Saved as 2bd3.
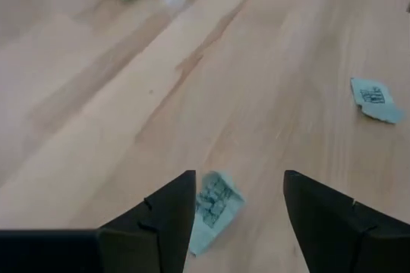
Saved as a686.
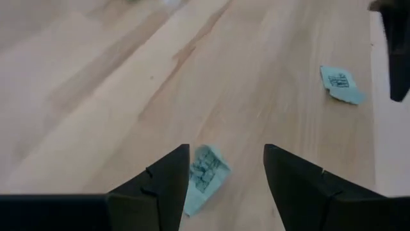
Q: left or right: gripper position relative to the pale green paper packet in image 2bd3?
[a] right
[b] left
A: b
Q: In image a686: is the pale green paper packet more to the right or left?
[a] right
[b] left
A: a
